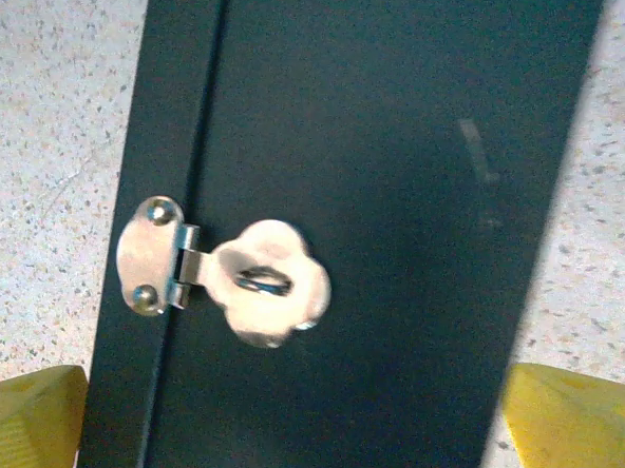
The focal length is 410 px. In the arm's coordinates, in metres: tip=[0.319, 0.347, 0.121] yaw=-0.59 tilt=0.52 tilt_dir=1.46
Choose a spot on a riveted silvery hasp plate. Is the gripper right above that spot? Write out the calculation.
Riveted silvery hasp plate: pixel (147, 247)
Where the gripper would land: (294, 386)
Gap right in the image ≈ -0.022 m
Gap up in the image ≈ 0.032 m
Image right, in the arm's axes = (cos(yaw), sin(yaw)) = (cos(-0.59), sin(-0.59)) = (0.831, -0.556)
Image up, in the arm's axes = (-sin(yaw), cos(yaw)) = (0.556, 0.831)
Move = gap right × image right + gap up × image up = -0.022 × (0.831, -0.556) + 0.032 × (0.556, 0.831) = (0.000, 0.039) m
Goal = tip + move = (0.319, 0.347) + (0.000, 0.039) = (0.319, 0.386) m
Distance to move = √(0.000² + 0.039²) = 0.039 m
Lined up (within 0.02 m)? 0.039 ≥ 0.02, so no
